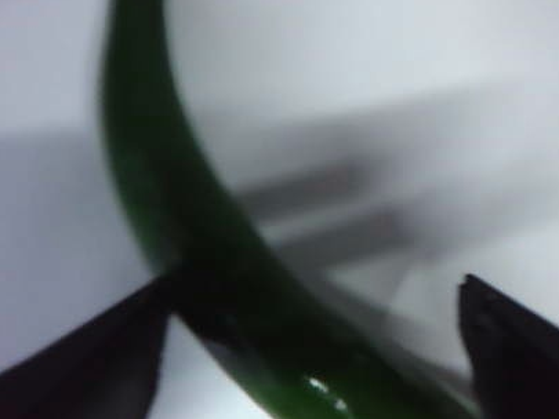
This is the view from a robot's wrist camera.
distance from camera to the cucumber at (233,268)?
About 11.9 cm.
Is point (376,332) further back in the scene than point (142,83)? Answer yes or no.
Yes.
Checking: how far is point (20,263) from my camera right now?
About 13.6 cm.
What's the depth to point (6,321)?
About 13.7 cm.
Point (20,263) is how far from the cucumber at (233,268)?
About 4.9 cm.
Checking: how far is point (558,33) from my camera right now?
About 16.0 cm.
